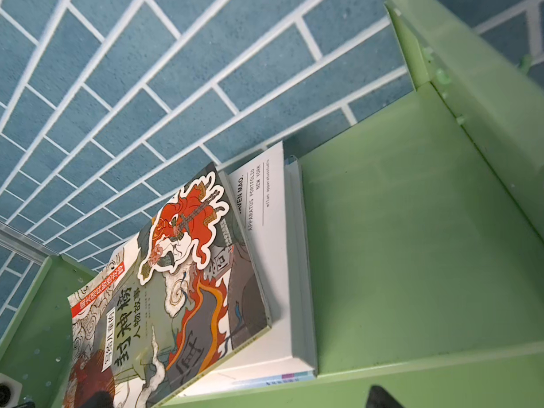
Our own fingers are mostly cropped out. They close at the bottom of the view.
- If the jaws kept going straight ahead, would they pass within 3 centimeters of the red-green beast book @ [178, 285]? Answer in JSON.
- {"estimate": false}
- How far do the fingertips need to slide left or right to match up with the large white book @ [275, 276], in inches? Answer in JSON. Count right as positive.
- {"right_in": 1.1}
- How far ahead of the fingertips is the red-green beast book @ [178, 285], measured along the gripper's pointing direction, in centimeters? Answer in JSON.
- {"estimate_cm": 13.9}
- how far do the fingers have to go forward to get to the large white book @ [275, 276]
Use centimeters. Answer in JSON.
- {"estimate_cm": 9.7}
